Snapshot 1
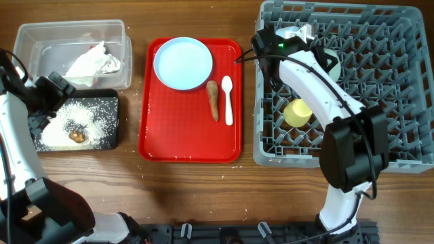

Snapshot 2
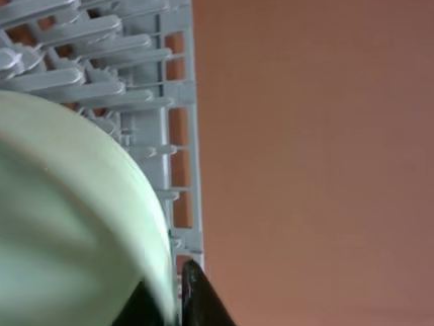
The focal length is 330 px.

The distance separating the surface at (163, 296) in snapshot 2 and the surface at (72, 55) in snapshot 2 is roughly 31.4 centimeters.
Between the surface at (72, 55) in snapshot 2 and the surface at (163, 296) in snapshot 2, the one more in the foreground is the surface at (163, 296) in snapshot 2.
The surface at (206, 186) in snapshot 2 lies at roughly 65.3 centimeters from the camera.
